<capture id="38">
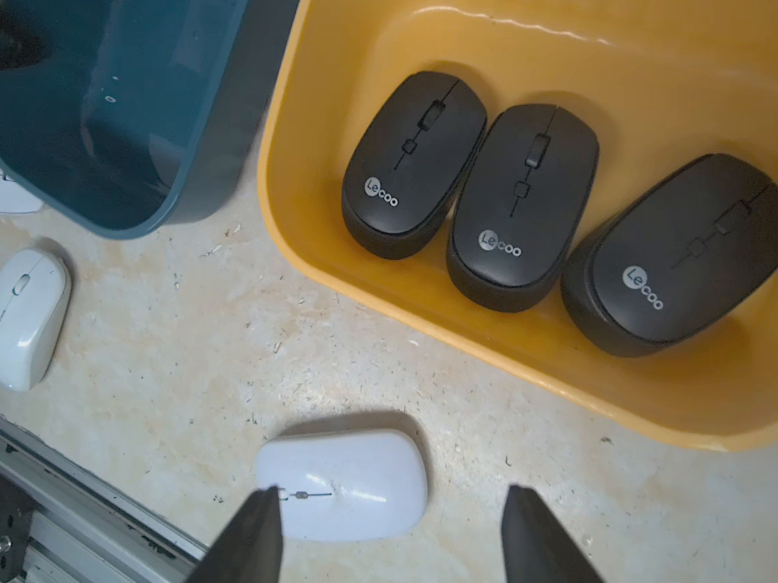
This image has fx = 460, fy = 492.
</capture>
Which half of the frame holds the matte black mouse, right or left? right
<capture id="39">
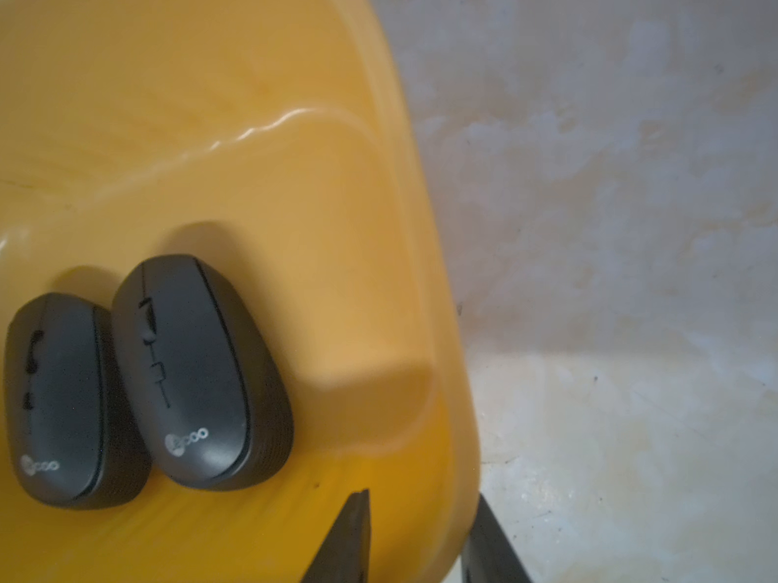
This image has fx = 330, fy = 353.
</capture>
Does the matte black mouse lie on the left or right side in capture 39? left
